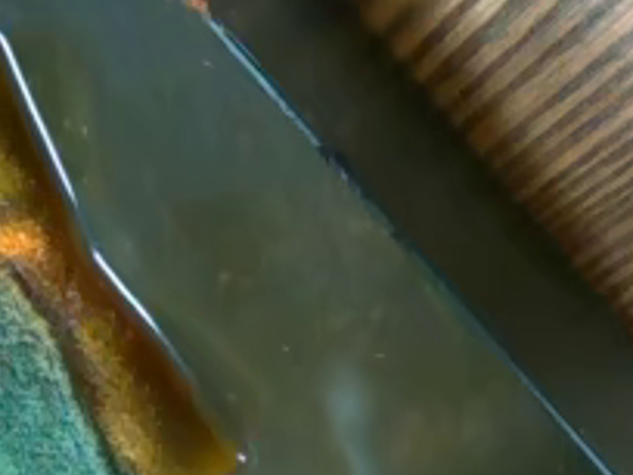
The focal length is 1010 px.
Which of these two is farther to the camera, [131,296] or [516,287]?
[131,296]

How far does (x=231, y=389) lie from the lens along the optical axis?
18.8 cm

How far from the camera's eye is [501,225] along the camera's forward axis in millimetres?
143

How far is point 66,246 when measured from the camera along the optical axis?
172 mm

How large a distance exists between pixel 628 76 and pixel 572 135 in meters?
0.011

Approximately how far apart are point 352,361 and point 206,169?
41mm

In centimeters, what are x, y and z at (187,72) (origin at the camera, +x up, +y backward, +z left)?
(2.6, -16.0, 2.1)

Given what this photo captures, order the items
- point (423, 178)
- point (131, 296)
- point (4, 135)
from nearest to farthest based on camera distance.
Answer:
1. point (423, 178)
2. point (4, 135)
3. point (131, 296)

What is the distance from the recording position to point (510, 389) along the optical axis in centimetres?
16.5

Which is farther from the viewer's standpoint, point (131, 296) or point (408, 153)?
point (131, 296)

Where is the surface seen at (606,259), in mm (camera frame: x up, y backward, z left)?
(-3, -151, -42)

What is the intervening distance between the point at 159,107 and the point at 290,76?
50 mm

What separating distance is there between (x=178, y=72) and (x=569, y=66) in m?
0.060

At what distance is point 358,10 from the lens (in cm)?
14.7

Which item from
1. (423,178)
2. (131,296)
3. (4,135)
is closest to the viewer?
(423,178)

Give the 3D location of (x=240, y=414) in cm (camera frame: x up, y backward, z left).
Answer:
(-3.4, -19.1, 1.5)

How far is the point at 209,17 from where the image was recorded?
11.5 centimetres

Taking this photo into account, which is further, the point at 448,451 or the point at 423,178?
the point at 448,451

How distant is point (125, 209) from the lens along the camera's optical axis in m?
0.178

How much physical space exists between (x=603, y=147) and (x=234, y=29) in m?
0.057

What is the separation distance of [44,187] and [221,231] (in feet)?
0.105

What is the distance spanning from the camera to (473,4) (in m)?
0.140

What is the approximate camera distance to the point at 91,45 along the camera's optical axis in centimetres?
16.4
